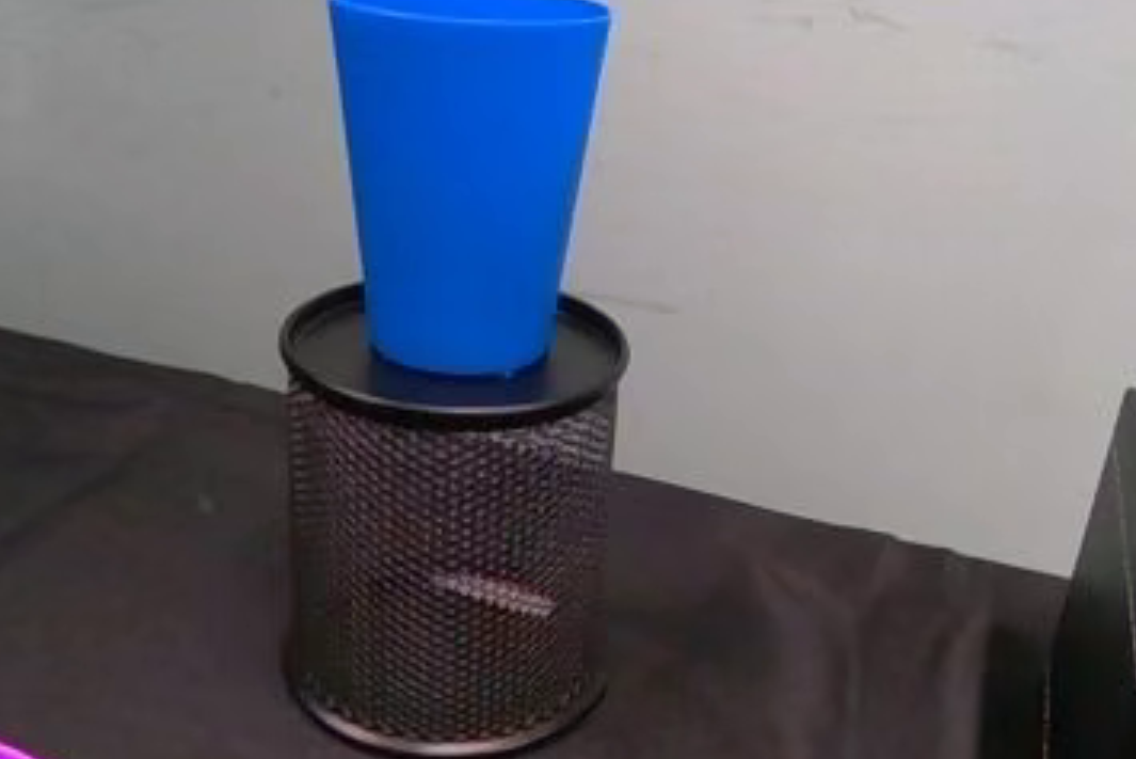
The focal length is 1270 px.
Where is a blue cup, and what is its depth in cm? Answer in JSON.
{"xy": [468, 81], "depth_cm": 25.4}
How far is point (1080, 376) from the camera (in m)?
0.69
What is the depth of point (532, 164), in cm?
26.7
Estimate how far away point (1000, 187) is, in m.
0.66
